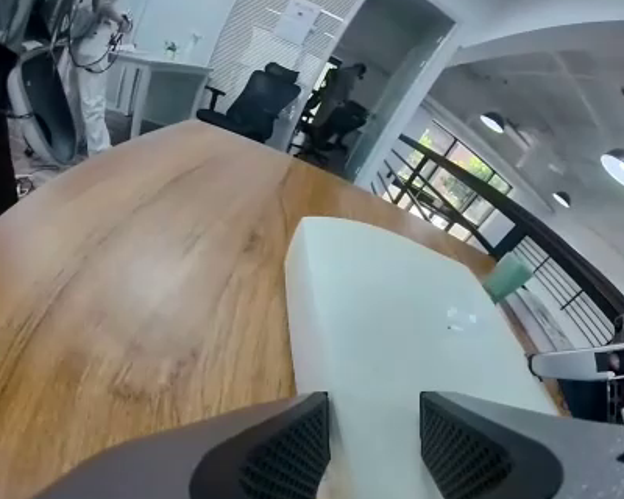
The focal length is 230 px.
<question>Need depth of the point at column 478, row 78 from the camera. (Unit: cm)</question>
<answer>Close to 364.2 centimetres.</answer>
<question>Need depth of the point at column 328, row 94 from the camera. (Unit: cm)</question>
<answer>Maybe 361.8 centimetres.</answer>
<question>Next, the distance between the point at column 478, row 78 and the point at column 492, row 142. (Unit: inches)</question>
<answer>60.4 inches or so.</answer>
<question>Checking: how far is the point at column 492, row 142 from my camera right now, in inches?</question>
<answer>Around 170.2 inches.</answer>
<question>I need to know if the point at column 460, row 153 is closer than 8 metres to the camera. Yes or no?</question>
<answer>yes</answer>
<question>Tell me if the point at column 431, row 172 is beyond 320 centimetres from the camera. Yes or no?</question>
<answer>yes</answer>
